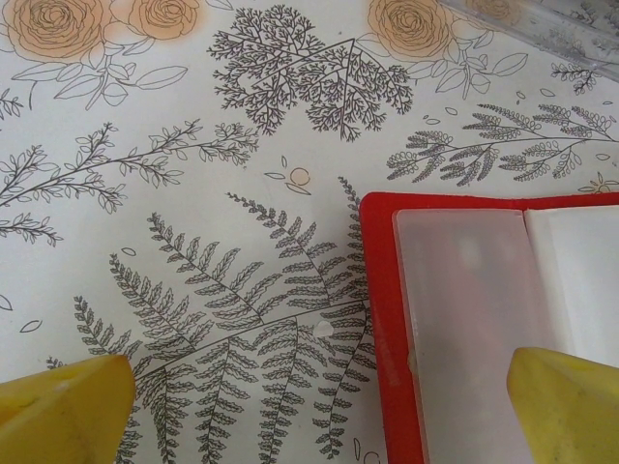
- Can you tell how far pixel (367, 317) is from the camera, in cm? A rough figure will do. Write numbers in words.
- Fourteen centimetres
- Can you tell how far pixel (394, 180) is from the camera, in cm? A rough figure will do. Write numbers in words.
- Fifteen centimetres
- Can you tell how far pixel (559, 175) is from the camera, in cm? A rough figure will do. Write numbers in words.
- Sixteen centimetres
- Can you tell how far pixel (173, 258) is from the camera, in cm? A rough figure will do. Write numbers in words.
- Fourteen centimetres
